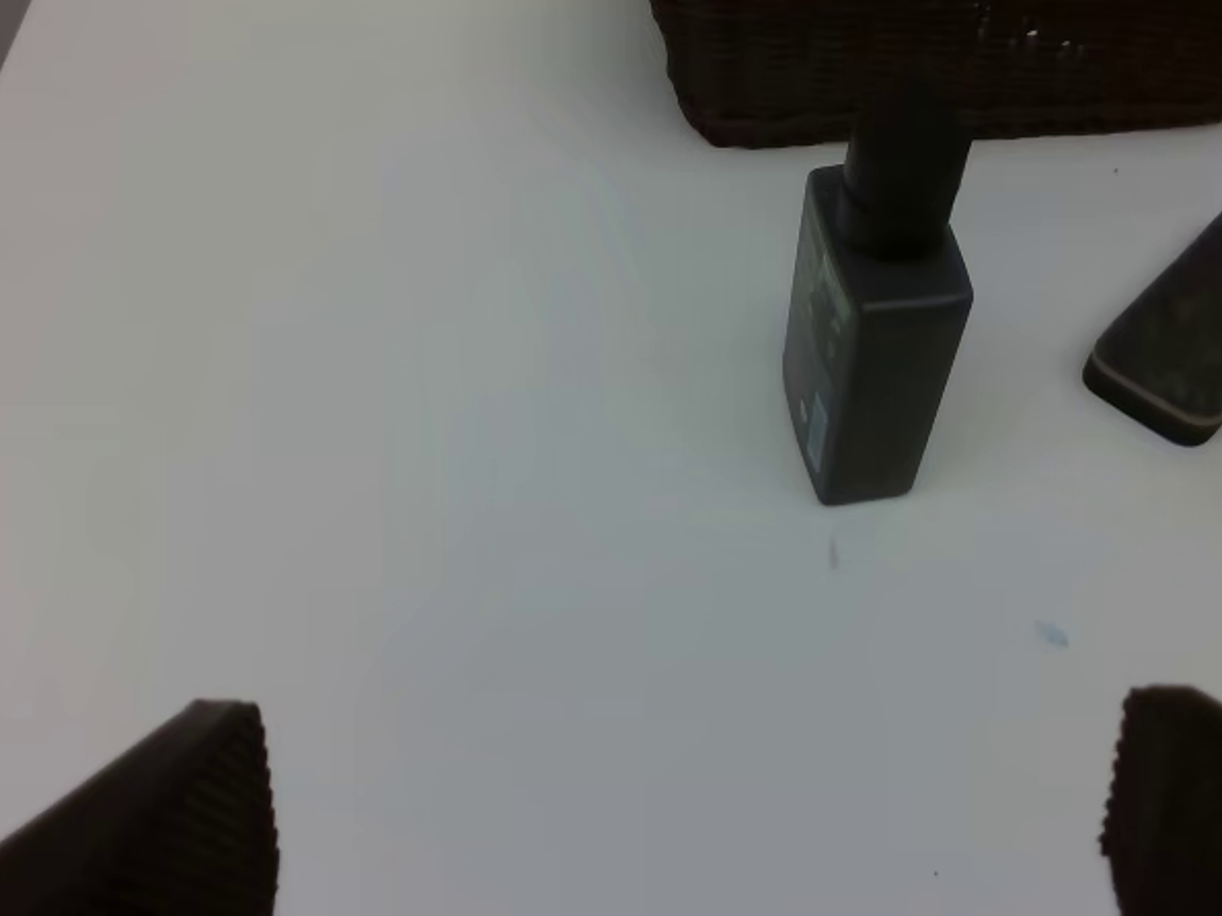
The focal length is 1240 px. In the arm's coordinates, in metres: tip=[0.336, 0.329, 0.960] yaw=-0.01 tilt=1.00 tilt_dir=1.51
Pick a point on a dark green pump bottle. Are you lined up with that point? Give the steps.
Dark green pump bottle: pixel (875, 372)
Where the gripper would land, going straight down: below the picture
Offset right in the picture ≈ 0.072 m
Offset up in the picture ≈ 0.169 m
Picture right, in the arm's axes = (cos(yaw), sin(yaw)) = (cos(-0.01), sin(-0.01)) = (1.000, -0.010)
Picture up, in the arm's axes = (-sin(yaw), cos(yaw)) = (0.010, 1.000)
Move = offset right * picture right + offset up * picture up = 0.072 * (1.000, -0.010) + 0.169 * (0.010, 1.000) = (0.074, 0.168) m
Target = tip + move = (0.336, 0.329) + (0.074, 0.168) = (0.410, 0.497) m
Length of the move = sqrt(0.074^2 + 0.168^2) = 0.184 m
Lined up (within 0.02 m)? 0.184 >= 0.02, so no
